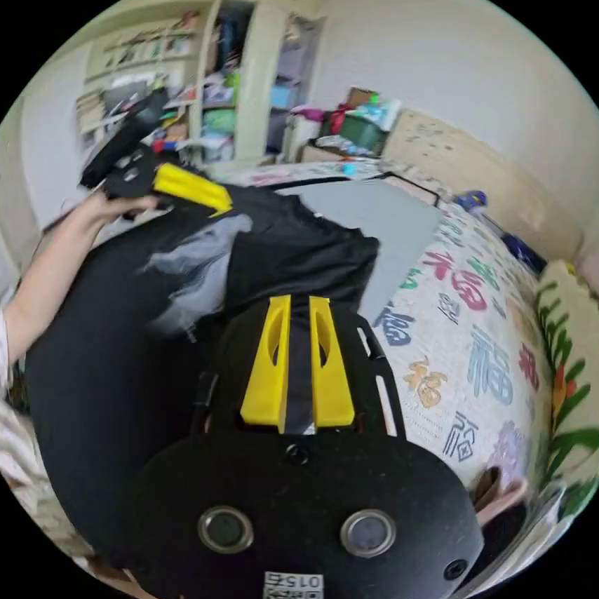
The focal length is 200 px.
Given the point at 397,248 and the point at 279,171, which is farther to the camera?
the point at 279,171

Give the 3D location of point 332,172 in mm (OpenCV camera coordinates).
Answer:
(200, -784, 1065)

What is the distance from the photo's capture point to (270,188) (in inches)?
26.71

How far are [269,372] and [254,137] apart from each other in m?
3.29

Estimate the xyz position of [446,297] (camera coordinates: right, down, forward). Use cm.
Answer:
(36.6, -0.6, 41.2)

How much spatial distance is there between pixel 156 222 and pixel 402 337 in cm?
63.5

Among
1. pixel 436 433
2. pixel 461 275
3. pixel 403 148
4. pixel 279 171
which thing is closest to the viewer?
pixel 436 433

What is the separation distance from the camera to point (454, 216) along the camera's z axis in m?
1.02

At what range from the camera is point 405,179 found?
1.38 meters

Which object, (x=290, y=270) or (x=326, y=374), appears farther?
(x=290, y=270)

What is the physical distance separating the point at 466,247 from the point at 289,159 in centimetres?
241.1

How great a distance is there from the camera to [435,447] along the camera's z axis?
19.7cm

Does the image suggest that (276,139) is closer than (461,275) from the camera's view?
No

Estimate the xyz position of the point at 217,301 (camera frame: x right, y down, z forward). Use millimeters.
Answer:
(-129, 2, 297)

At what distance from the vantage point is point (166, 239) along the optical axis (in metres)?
0.38

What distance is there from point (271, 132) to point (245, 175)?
8.809 feet

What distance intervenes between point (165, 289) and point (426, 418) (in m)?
0.47

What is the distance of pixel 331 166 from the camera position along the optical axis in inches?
46.93

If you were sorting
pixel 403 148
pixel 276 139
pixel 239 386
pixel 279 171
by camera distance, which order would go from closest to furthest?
pixel 239 386, pixel 279 171, pixel 403 148, pixel 276 139

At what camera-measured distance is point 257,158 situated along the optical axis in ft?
8.38

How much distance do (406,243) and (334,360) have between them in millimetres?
603

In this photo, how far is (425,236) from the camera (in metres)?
0.63

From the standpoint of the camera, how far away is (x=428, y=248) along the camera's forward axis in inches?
22.48
